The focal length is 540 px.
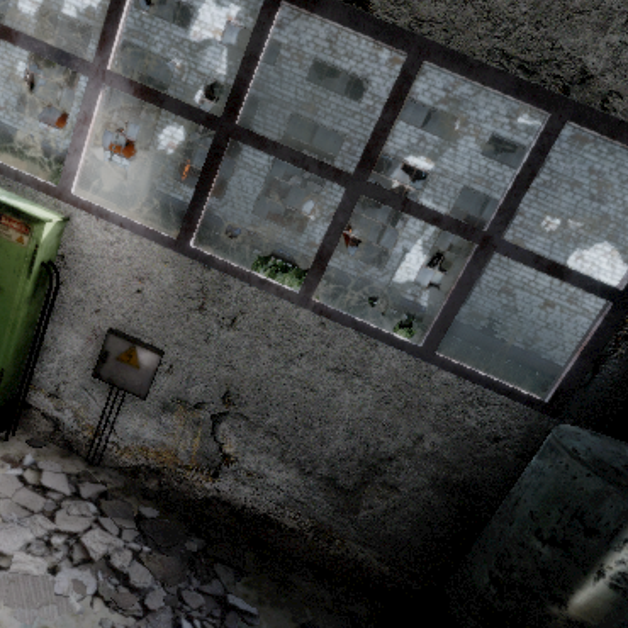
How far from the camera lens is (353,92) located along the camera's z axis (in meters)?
40.5

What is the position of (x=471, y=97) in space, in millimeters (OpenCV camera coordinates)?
(6897, -9740, 27582)

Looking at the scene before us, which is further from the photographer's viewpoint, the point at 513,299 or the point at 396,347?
the point at 513,299

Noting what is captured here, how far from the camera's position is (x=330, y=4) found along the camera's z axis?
4.97 meters

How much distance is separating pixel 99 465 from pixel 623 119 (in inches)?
235

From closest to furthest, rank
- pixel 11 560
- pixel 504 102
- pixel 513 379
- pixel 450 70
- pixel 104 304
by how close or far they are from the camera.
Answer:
pixel 11 560, pixel 450 70, pixel 104 304, pixel 513 379, pixel 504 102

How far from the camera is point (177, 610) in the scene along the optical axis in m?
4.38

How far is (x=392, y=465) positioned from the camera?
226 inches

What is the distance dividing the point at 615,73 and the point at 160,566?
18.7ft

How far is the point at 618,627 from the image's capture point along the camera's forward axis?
4086mm

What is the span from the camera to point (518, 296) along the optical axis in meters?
29.3

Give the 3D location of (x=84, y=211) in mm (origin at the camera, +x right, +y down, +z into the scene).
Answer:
(-2321, -1018, 5269)

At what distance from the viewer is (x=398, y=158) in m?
28.2

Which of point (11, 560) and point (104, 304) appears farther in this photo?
point (104, 304)

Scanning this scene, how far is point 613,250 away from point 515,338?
584cm

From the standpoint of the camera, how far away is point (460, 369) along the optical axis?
5584 mm

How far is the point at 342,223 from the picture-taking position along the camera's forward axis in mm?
5313

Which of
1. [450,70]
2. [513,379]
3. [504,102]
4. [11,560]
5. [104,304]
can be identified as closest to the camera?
[11,560]

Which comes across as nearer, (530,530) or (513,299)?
(530,530)

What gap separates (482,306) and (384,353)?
25.1 metres

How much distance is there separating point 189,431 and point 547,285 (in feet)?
87.9

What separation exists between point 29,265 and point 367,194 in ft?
10.6

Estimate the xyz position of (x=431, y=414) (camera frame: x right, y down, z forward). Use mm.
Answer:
(1140, 1044, 5632)
